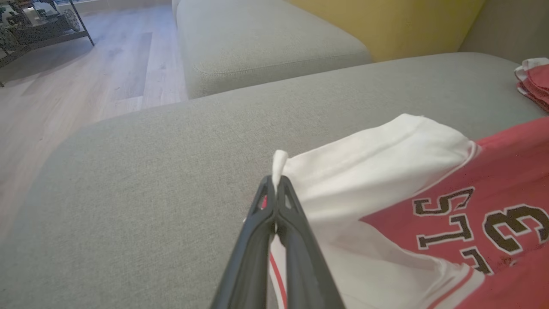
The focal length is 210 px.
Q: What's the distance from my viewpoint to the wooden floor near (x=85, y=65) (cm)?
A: Approximately 140.9 cm.
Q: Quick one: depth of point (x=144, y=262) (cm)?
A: Approximately 17.8 cm.
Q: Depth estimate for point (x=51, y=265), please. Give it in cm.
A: Approximately 18.1 cm.
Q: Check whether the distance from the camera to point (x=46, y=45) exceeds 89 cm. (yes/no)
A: Yes.
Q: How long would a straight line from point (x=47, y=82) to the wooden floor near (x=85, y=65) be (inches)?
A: Approximately 10.5 in.
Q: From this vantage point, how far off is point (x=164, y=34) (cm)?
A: Approximately 185.1 cm.
